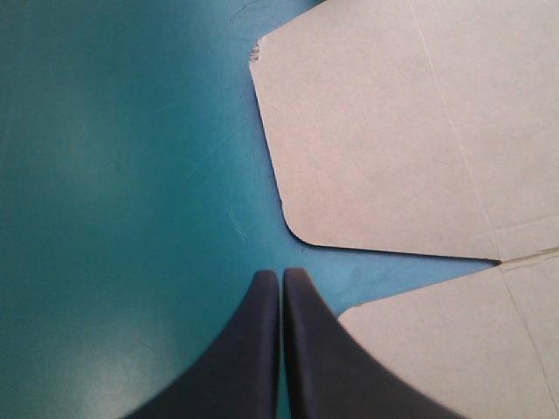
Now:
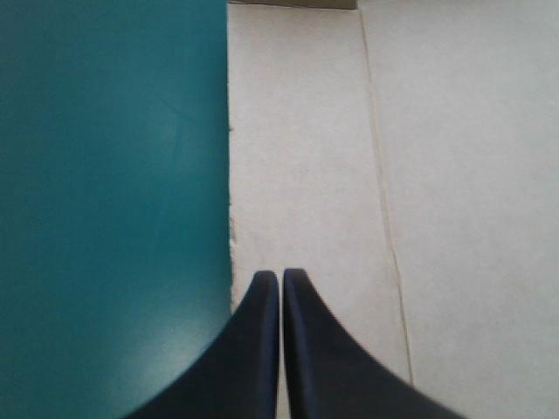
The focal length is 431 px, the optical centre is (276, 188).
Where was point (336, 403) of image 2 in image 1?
on the gripper
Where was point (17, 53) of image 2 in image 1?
out of view
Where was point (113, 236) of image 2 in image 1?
out of view
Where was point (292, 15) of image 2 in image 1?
out of view
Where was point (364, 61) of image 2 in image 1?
out of view
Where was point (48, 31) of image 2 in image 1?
out of view
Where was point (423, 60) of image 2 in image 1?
out of view
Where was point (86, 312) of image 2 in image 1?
out of view
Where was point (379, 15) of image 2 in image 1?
out of view
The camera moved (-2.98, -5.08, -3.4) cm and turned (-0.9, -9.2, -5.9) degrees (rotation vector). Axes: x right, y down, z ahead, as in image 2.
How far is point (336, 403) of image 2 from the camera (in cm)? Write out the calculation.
Match in image 1: it moves with the camera, so can't triangulate
Depth ≈ 6.0 cm
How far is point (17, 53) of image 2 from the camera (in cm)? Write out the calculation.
Match in image 1: out of view, so can't triangulate
Depth ≈ 36.8 cm
